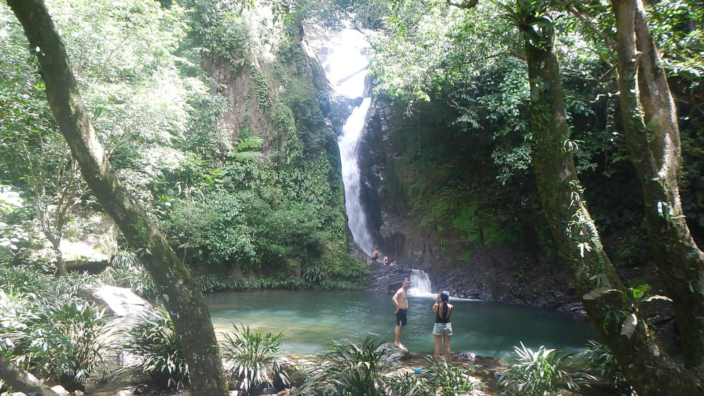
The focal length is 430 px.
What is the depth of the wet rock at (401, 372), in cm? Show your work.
Edge pixels: (385, 375), (414, 371)
Actual span: about 38.8 cm
Apparent span = sqrt((414 - 385)^2 + (375 - 371)^2) = 29 px
Depth = focal length * actual span / apparent span = 430 * 38.8 / 29 = 575.3 cm
